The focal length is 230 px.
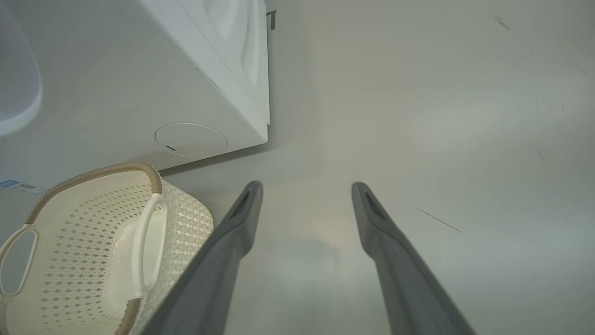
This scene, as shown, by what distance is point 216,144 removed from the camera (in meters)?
0.396

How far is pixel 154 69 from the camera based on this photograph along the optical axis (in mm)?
248

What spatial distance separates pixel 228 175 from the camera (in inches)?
17.85

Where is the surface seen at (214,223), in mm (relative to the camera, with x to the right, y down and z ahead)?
(-150, 67, 416)

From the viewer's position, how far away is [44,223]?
1.197 feet

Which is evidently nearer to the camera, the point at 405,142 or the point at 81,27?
the point at 81,27

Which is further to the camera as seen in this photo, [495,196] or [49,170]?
[49,170]

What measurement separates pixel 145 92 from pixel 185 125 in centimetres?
7.1

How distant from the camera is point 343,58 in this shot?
48.2 cm

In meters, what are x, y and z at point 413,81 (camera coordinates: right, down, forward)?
(0.209, -0.190, 0.407)

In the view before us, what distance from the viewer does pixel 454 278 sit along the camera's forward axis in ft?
0.897

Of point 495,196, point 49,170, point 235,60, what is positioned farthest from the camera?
point 49,170

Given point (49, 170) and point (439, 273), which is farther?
point (49, 170)

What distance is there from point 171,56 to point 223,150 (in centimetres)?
19.5

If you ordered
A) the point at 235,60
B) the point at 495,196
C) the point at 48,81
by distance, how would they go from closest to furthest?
the point at 48,81, the point at 495,196, the point at 235,60

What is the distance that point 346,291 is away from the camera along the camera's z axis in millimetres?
308

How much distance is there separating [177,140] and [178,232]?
153 mm

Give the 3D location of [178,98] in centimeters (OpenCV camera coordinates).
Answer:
(-15.2, -11.2, 29.0)

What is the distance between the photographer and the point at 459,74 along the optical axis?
15.05 inches

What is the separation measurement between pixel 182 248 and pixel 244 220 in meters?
0.269

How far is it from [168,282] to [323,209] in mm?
233

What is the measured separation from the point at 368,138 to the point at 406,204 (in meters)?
0.131

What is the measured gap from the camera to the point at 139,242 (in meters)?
0.234
